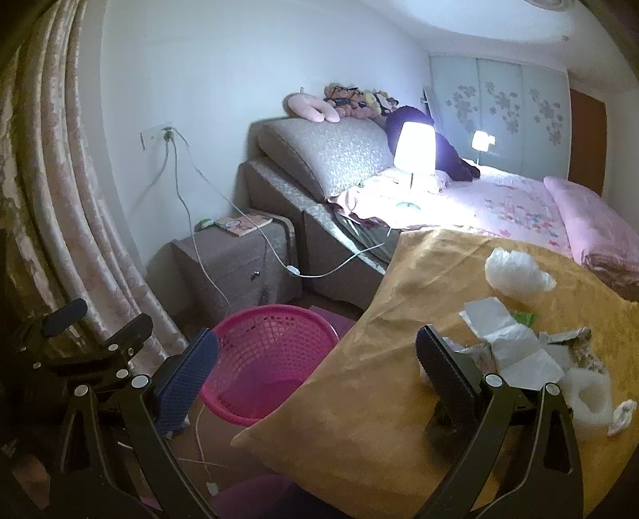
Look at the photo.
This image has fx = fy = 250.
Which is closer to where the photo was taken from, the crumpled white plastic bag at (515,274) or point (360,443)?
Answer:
point (360,443)
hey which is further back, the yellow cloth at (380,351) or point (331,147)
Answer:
point (331,147)
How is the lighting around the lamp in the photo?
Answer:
The lampshade is so bright that it looks washed out to white.
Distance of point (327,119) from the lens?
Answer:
123.4 centimeters
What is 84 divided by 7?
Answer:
12
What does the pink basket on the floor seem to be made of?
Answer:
It seems to be made of plastic.
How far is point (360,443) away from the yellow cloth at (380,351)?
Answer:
9.8 centimeters
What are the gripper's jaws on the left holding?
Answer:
Nothing
